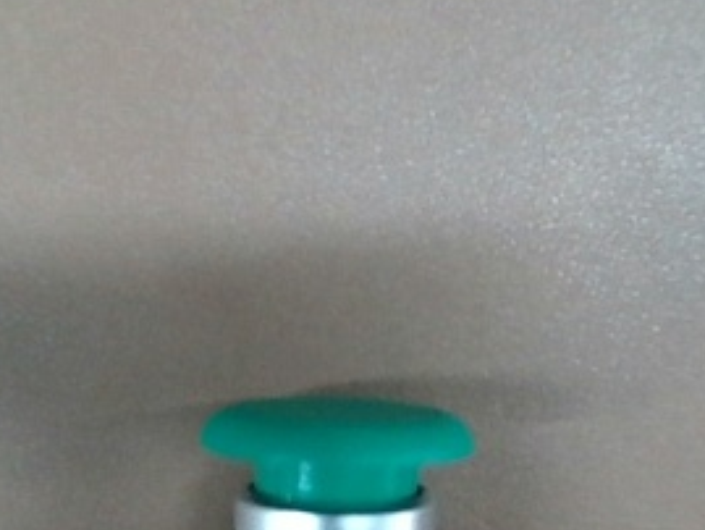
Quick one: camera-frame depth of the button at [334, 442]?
133 mm
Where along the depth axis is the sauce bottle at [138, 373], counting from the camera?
not found
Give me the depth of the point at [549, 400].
157 mm
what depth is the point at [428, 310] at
157 mm
